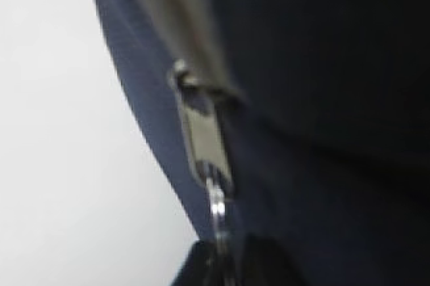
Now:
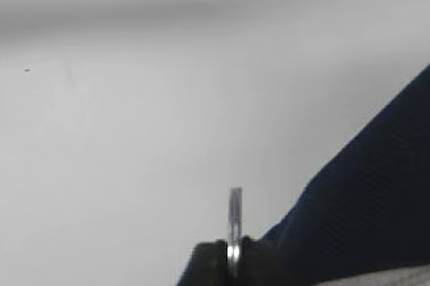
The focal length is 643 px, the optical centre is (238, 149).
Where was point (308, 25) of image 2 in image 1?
out of view
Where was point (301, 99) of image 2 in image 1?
out of view
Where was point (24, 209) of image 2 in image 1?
out of view
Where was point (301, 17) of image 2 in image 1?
out of view
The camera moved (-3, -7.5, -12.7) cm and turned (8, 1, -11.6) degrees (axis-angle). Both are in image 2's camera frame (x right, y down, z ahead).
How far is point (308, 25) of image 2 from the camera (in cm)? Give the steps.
Match in image 1: out of view, so can't triangulate
Depth by eye ≈ 52.9 cm
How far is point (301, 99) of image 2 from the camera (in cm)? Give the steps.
Match in image 1: out of view, so can't triangulate
Depth by eye ≈ 46.6 cm
